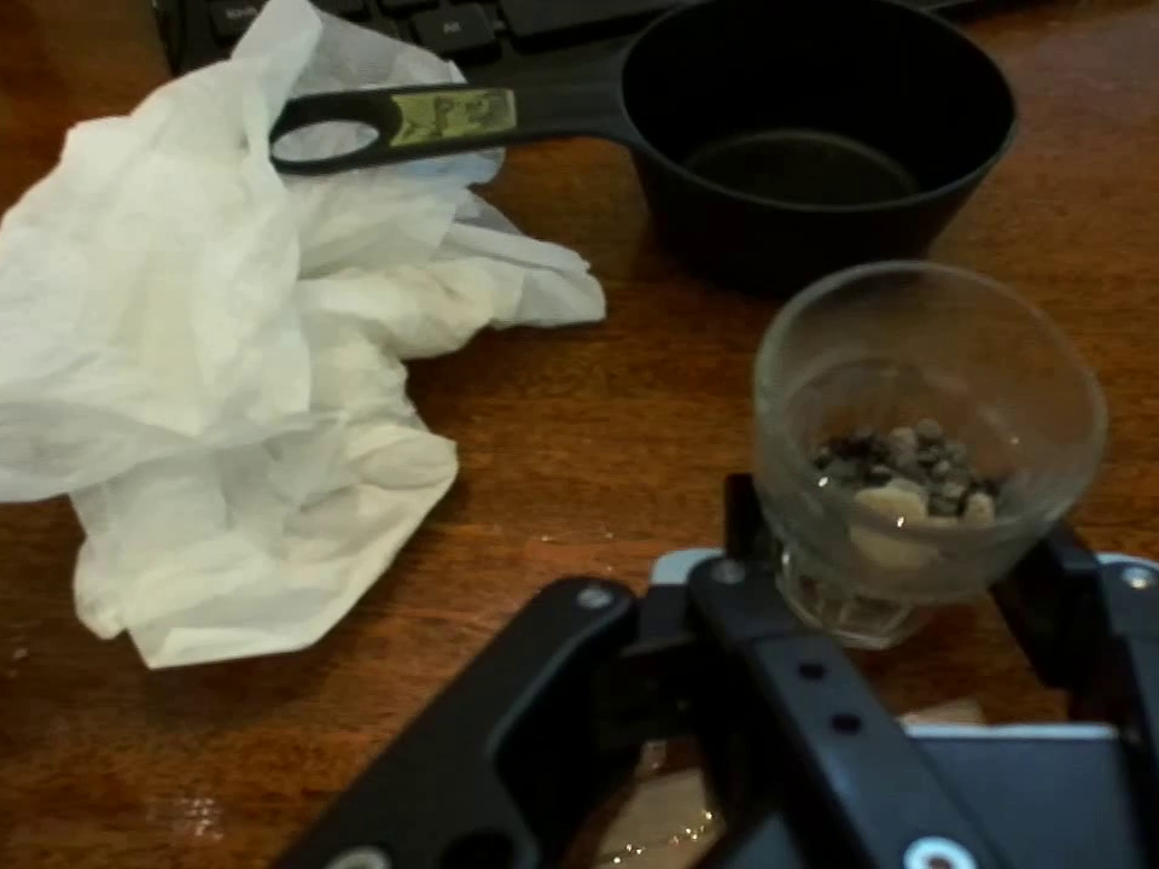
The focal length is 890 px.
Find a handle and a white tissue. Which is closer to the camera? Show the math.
Handle: pixel (430, 118), depth ≈ 19.0 cm
White tissue: pixel (199, 303), depth ≈ 15.2 cm
Compare the depths: 15.2 < 19.0
Closer to the camera: white tissue
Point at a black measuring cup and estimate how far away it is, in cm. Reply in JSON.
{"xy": [810, 116], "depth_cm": 24.4}
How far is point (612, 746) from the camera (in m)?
0.119
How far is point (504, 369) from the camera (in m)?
0.201
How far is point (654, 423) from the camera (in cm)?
19.7
